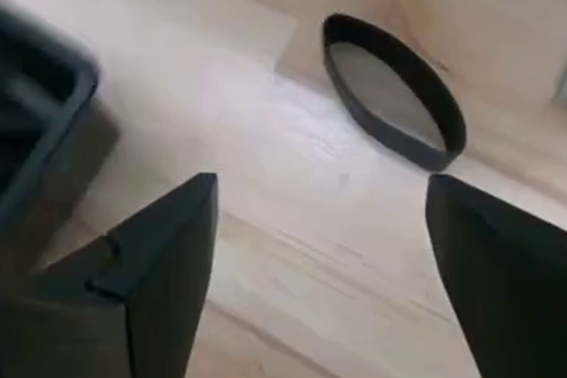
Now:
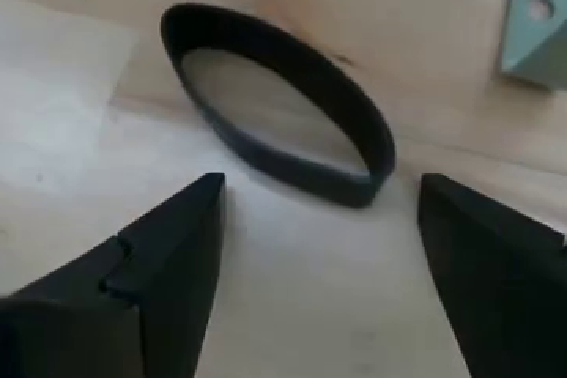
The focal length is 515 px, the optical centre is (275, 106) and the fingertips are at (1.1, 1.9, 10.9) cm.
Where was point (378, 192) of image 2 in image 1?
[450, 164]
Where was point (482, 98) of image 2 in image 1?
[542, 111]
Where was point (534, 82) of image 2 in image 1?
out of view
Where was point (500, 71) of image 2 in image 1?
[559, 94]
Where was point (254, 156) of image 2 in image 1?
[366, 123]
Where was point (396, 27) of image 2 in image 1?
[488, 48]
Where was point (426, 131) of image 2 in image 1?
[495, 128]
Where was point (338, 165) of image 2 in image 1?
[424, 140]
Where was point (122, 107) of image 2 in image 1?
[282, 74]
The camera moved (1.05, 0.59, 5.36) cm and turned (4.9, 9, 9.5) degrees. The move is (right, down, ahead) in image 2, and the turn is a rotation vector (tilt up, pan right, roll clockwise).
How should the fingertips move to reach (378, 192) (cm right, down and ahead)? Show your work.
Same point in image 1: (450, 164)
Lens distortion: small
Corrected for the turn = (450, 164) rotated by (-4.9, -9, -9.5) degrees = (376, 183)
Disparity in y = 183 − 192 = -9 px, too small to triangulate
Estimated depth ≈ 11.3 cm
Right of the camera = (x − centre x) × depth / focal length = (378 − 275) × 11.3 / 515 = 2.3 cm
Down from the camera = (y − centre y) × depth / focal length = (192 − 106) × 11.3 / 515 = 1.9 cm
Offset = (right, down, depth) − fingertips = (2.3, 1.9, 11.3) − (1.1, 1.9, 10.9) = (1.2, 0.0, 0.4) cm
Between the fingers? yes
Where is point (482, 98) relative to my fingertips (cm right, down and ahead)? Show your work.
Same point in image 1: (542, 111)
Lens distortion: small
Corrected for the turn = (542, 111) rotated by (-4.9, -9, -9.5) degrees = (448, 118)
Disparity in x = 448 − 482 = -34 px
Pixels from centre = 448 − 275 = 173 px
Depth = (focal length × move right − pixels from centre × move ahead) / disparity = (515 × 1.05 − 173 × 5.36) / (-34) = (540.75 − 927.28) / (-34) = -386.53 / (-34) = 11.4 cm
Right of the camera = (x − centre x) × depth / focal length = (482 − 275) × 11.4 / 515 = 4.6 cm
Down from the camera = (y − centre y) × depth / focal length = (98 − 106) × 11.4 / 515 = -0.2 cm
Offset = (right, down, depth) − fingertips = (4.6, -0.2, 11.4) − (1.1, 1.9, 10.9) = (3.5, -2.1, 0.5) cm
Between the fingers? maybe
